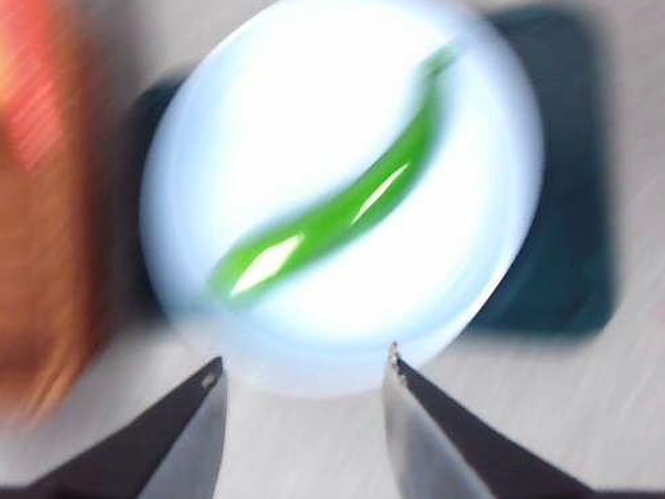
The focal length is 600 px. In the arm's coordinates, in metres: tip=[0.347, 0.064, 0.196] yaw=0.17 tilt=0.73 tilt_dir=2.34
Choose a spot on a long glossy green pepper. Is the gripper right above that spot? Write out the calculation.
Long glossy green pepper: pixel (285, 245)
Spot straight below the gripper: (479, 396)
Offset right in the image ≈ -0.080 m
Offset up in the image ≈ 0.071 m
Image right, in the arm's axes = (cos(yaw), sin(yaw)) = (cos(0.17), sin(0.17)) = (0.986, 0.169)
Image up, in the arm's axes = (-sin(yaw), cos(yaw)) = (-0.169, 0.986)
Move = offset right × image right + offset up × image up = -0.080 × (0.986, 0.169) + 0.071 × (-0.169, 0.986) = (-0.091, 0.056) m
Goal = tip + move = (0.347, 0.064) + (-0.091, 0.056) = (0.256, 0.120) m
Distance to move = √((-0.091)² + 0.056²) = 0.107 m
Lined up (within 0.02 m)? 0.107 ≥ 0.02, so no
